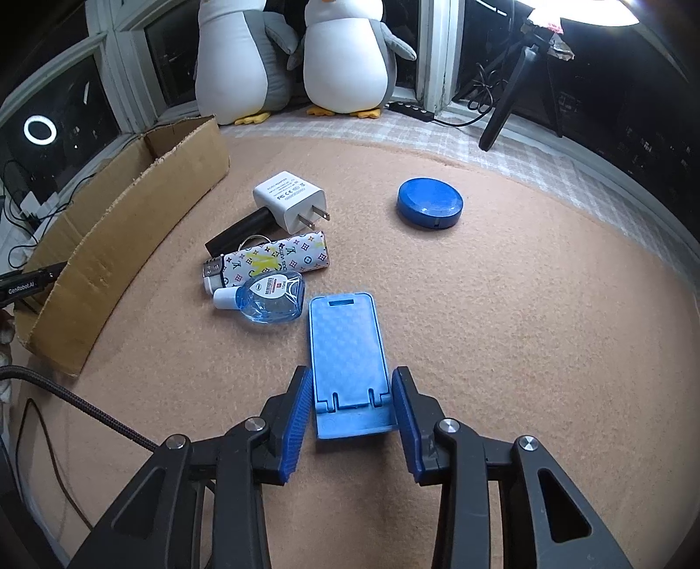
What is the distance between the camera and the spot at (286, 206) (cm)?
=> That's 16.4 cm.
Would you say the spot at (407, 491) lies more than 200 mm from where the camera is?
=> no
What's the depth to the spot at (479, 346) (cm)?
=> Its depth is about 13.5 cm.
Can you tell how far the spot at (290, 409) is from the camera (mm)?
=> Somewhere near 88 mm.
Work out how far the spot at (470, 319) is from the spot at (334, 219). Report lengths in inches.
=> Roughly 4.5 in in a straight line.
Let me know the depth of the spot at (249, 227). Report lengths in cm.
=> Approximately 17.2 cm.
